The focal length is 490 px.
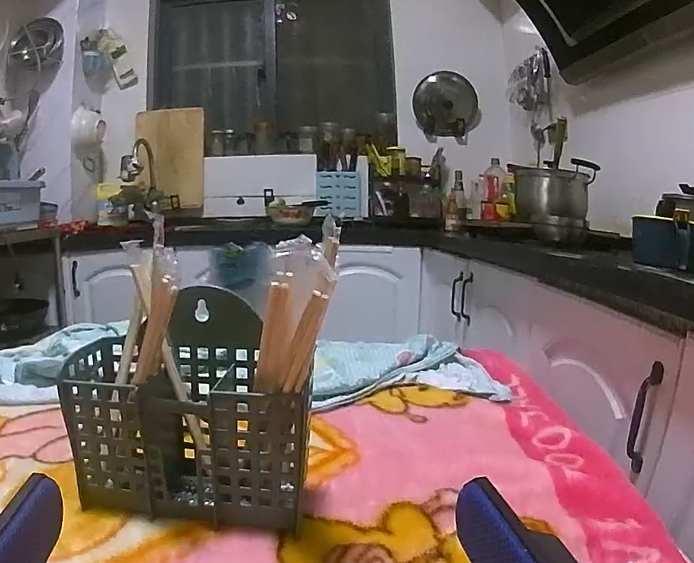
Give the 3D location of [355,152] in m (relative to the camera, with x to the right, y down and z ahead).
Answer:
(0.049, -0.571, 2.116)

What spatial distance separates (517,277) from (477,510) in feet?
2.723

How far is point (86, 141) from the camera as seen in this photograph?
1.798 meters

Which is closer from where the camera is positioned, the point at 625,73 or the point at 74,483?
the point at 74,483

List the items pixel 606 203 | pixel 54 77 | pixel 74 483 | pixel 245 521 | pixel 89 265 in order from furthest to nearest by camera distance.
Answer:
pixel 54 77, pixel 89 265, pixel 606 203, pixel 74 483, pixel 245 521

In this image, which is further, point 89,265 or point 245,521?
point 89,265

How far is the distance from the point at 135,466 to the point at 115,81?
2202 mm

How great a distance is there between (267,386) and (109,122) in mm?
2160

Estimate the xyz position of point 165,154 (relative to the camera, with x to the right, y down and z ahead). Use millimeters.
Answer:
(-774, -580, 2009)

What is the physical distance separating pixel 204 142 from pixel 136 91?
0.419 meters

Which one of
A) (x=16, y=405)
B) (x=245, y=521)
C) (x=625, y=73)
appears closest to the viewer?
(x=245, y=521)

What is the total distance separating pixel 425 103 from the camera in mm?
2067

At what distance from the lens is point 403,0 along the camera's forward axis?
204.9 cm

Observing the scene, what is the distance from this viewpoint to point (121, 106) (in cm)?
200.2

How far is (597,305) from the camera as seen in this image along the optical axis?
0.596 metres

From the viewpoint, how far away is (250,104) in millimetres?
2200

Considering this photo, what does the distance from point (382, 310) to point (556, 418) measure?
3.670 feet

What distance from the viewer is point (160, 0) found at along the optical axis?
205.5 centimetres

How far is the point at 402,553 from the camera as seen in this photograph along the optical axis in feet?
0.943

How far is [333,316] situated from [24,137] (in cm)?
149.9

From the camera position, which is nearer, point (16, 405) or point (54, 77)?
point (16, 405)

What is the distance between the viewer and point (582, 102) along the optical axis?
1.489 metres

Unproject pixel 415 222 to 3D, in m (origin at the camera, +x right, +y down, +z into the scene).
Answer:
(0.283, -0.246, 1.999)
